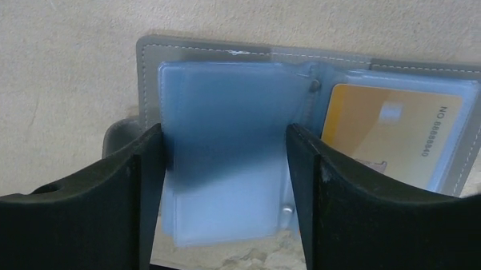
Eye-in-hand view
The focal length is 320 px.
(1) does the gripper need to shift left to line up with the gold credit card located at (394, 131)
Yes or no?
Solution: no
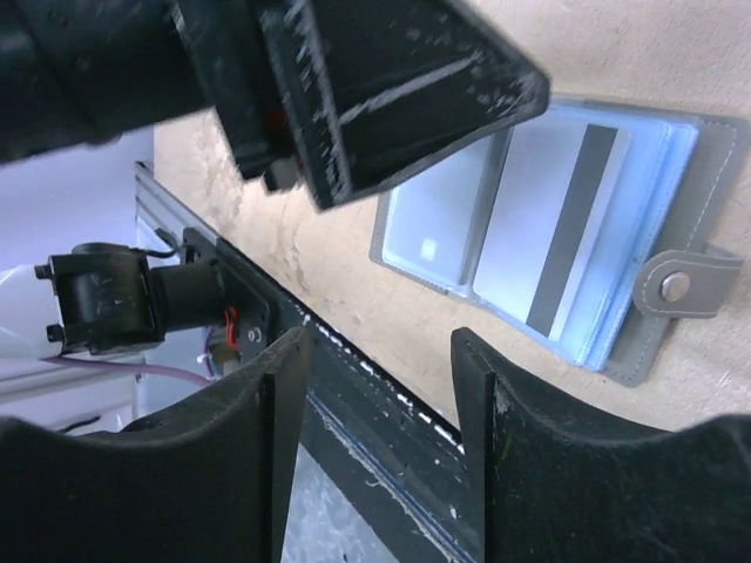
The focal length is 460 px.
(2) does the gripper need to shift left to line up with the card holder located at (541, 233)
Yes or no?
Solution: no
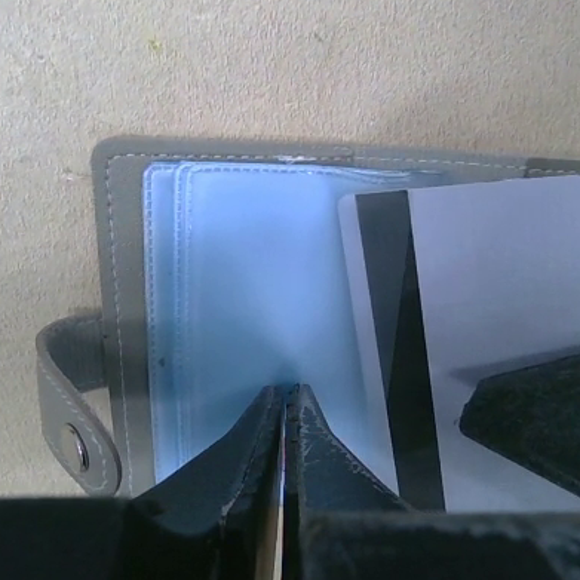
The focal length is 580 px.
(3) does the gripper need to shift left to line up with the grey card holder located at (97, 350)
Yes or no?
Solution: yes
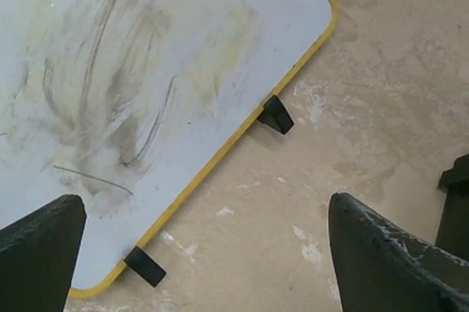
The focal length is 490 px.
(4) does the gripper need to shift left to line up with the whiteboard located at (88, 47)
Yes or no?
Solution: yes
